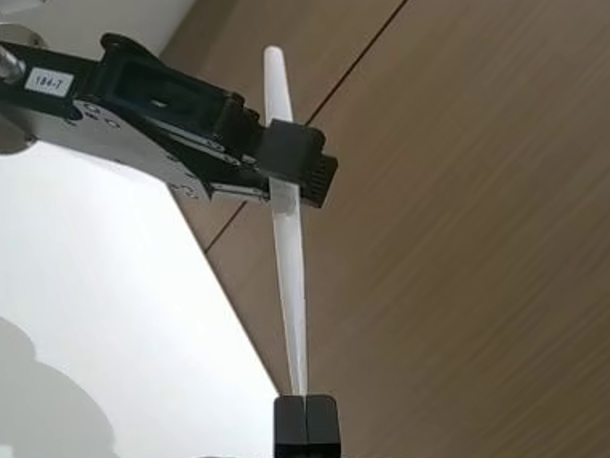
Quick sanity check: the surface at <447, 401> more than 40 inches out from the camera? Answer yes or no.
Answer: No.
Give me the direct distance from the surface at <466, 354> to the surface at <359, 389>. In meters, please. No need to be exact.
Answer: 0.11 meters.
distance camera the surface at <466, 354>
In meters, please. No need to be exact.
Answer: 0.52 meters.
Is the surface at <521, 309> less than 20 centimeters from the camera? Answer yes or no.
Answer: No.
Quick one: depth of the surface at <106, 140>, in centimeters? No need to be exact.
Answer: 27 centimeters.
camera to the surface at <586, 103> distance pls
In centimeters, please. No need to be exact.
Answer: 50 centimeters.
